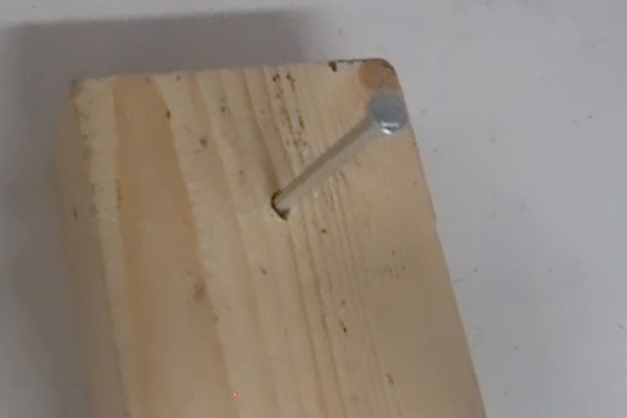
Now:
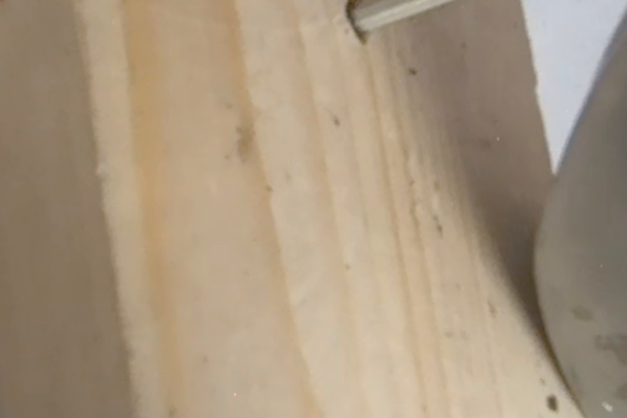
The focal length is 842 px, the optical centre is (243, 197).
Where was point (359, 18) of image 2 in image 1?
[280, 203]
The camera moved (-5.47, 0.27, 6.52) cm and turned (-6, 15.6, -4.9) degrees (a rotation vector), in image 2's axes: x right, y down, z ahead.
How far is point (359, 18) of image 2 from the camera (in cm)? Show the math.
In image 1: (280, 203)
Lens distortion: small, but non-square pixels can throw off triangulation
Depth by eye: about 11.2 cm
